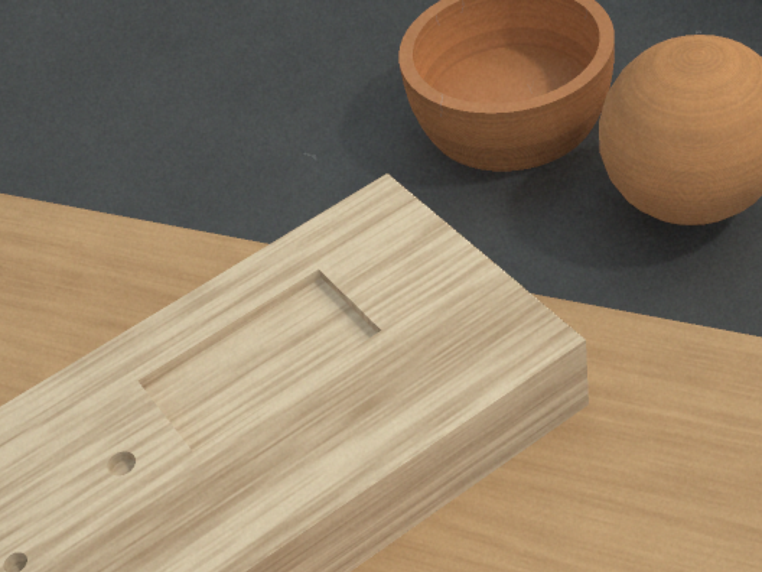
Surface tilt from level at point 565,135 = 77 deg
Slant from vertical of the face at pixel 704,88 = 66 deg
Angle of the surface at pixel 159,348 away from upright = 90 deg
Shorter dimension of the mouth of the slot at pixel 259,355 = 1.2 in
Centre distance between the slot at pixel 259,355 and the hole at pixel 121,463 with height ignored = 1.7 in
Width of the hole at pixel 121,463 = 0.3 in
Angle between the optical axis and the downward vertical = 44 deg
